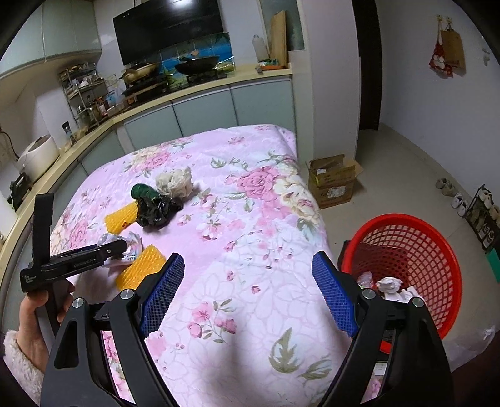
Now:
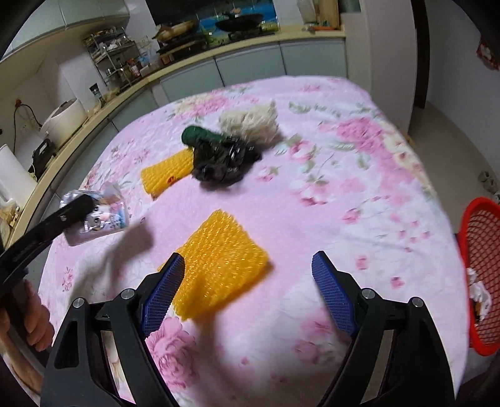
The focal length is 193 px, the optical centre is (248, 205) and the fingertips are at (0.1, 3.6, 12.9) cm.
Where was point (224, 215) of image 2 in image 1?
[153, 248]
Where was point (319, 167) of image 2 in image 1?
[217, 213]
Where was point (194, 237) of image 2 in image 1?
[136, 261]
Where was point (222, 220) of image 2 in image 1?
[152, 251]
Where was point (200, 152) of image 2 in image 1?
[141, 206]
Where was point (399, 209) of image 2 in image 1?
[267, 239]
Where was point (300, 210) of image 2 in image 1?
[199, 244]
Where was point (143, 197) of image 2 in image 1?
[107, 235]
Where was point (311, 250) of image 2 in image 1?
[200, 269]
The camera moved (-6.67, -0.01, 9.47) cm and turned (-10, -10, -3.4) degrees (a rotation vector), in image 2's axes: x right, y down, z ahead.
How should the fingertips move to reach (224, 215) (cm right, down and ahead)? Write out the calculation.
Match in image 1: (153, 248)
Lens distortion: too large to triangulate
Depth ≈ 15.4 cm
Right of the camera = (x - centre x) * depth / focal length = (224 - 248) * 15.4 / 193 = -1.9 cm
Down from the camera = (y - centre y) * depth / focal length = (215 - 205) * 15.4 / 193 = 0.8 cm
Offset = (right, down, depth) - fingertips = (-1.9, 0.8, 15.4) - (0.1, 3.6, 12.9) = (-2.0, -2.8, 2.5) cm
If I closed now, would that point be between the fingertips? no
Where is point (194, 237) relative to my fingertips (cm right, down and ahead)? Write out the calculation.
Match in image 1: (136, 261)
Lens distortion: too large to triangulate
Depth ≈ 14.9 cm
Right of the camera = (x - centre x) * depth / focal length = (194 - 248) * 14.9 / 193 = -4.2 cm
Down from the camera = (y - centre y) * depth / focal length = (237 - 205) * 14.9 / 193 = 2.5 cm
Offset = (right, down, depth) - fingertips = (-4.2, 2.5, 14.9) - (0.1, 3.6, 12.9) = (-4.3, -1.1, 2.0) cm
If I closed now, would that point be between the fingertips? no
